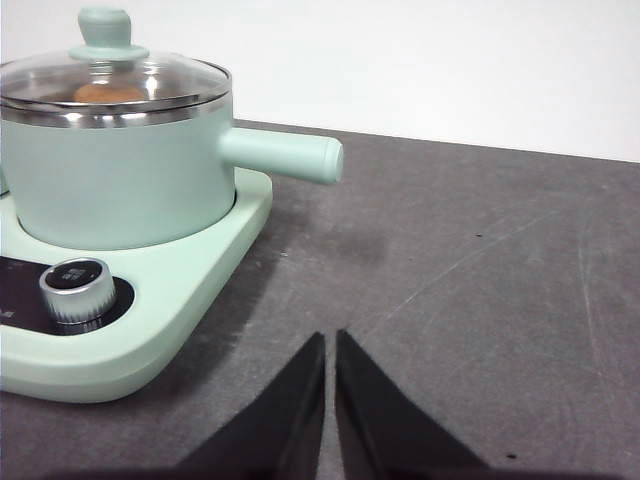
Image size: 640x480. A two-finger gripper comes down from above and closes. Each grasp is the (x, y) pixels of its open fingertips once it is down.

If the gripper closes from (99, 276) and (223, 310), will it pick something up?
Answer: No

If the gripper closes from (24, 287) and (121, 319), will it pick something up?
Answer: Yes

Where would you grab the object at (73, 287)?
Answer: [[21, 313], [135, 283]]

